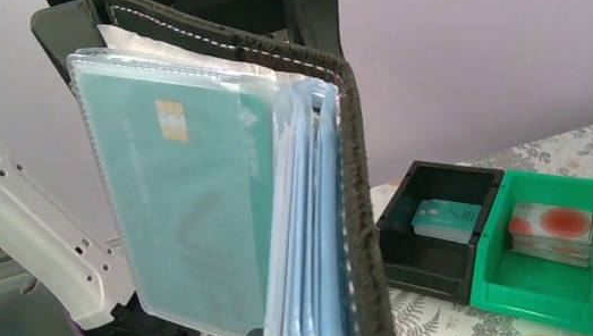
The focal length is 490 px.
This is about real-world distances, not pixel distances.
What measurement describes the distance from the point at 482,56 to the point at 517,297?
391mm

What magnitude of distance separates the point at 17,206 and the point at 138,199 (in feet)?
1.095

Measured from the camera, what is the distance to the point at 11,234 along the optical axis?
0.409 metres

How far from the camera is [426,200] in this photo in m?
0.657

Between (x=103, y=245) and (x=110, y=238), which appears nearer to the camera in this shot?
(x=103, y=245)

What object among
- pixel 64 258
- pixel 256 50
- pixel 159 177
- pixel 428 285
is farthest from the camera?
pixel 428 285

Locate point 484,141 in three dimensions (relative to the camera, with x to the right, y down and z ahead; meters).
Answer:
(0.316, -0.044, 0.809)

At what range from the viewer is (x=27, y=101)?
68.2cm

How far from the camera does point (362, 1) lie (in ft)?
2.191

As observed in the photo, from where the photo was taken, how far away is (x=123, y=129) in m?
0.125

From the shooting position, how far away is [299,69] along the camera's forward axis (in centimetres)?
9.9

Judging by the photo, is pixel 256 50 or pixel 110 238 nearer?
pixel 256 50

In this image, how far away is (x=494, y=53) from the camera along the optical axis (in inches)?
28.82

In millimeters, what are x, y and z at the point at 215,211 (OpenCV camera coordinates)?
(-20, 11, 124)

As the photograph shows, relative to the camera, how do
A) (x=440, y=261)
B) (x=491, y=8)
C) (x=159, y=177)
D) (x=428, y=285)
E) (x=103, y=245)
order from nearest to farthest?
1. (x=159, y=177)
2. (x=103, y=245)
3. (x=428, y=285)
4. (x=440, y=261)
5. (x=491, y=8)

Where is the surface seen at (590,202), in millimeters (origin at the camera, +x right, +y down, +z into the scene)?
(343, 40, 555)

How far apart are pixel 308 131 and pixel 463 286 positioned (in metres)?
0.488

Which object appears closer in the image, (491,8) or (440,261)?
(440,261)

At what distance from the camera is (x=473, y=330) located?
516 millimetres

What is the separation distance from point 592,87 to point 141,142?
33.46 inches

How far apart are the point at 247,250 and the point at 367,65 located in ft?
2.049

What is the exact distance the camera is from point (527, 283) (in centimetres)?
54.6

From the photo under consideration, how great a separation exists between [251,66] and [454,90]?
705 millimetres
